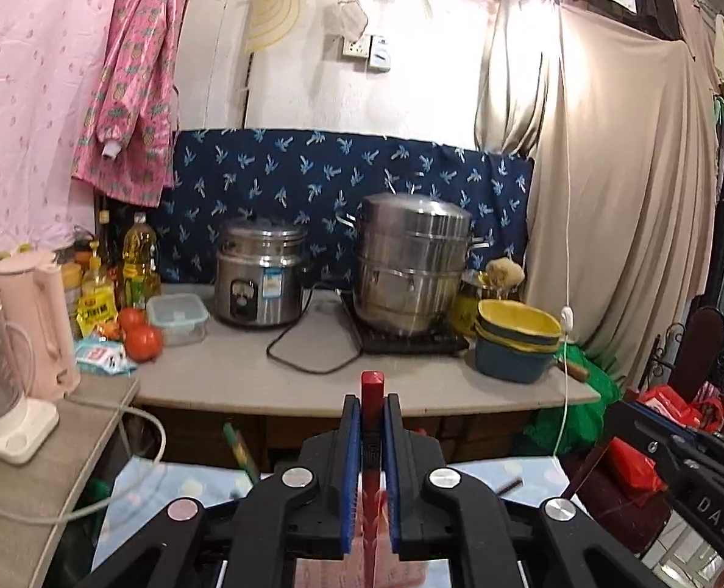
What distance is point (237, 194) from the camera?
1086 mm

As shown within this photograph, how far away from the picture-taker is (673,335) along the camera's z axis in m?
1.021

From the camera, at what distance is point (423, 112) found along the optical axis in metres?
1.194

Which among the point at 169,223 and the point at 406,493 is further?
the point at 169,223

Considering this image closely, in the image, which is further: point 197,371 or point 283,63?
point 283,63

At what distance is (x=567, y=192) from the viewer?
103.9 centimetres

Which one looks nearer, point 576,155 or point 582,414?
point 582,414

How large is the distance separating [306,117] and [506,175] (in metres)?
0.692

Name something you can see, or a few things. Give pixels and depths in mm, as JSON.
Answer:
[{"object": "rice cooker", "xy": [261, 290], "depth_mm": 891}, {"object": "pink utensil basket", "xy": [353, 579], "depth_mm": 315}, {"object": "green chopstick", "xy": [240, 451], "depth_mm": 312}, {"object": "counter", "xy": [432, 388], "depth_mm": 786}]

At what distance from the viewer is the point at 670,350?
1032mm

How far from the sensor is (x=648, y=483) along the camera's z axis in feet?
2.370

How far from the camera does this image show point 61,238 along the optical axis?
31.26 inches

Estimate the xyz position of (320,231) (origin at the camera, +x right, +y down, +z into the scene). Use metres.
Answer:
(-0.130, -0.198, 1.175)

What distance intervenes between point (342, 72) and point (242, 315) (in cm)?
85.4

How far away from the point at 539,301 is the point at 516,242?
213 millimetres

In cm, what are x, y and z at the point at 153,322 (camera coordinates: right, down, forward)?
(-47.1, 6.2, 75.4)

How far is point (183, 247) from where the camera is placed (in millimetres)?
1143

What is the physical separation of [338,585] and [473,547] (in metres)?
0.379
